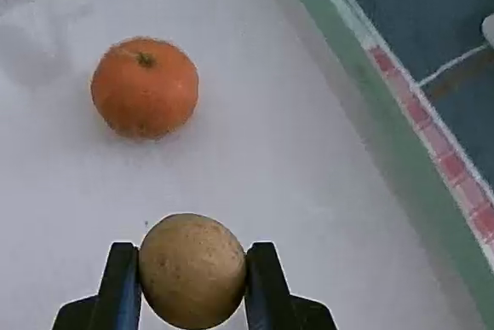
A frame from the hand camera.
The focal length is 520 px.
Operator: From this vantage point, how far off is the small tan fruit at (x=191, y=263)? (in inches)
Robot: roughly 4.2in
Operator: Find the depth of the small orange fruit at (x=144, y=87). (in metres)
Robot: roughly 0.170m
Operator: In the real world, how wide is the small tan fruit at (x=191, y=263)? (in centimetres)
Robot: roughly 2.3cm
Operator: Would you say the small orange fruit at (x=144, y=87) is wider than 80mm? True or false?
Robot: false
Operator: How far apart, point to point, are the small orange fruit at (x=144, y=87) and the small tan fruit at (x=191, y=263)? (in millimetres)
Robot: roughly 77mm
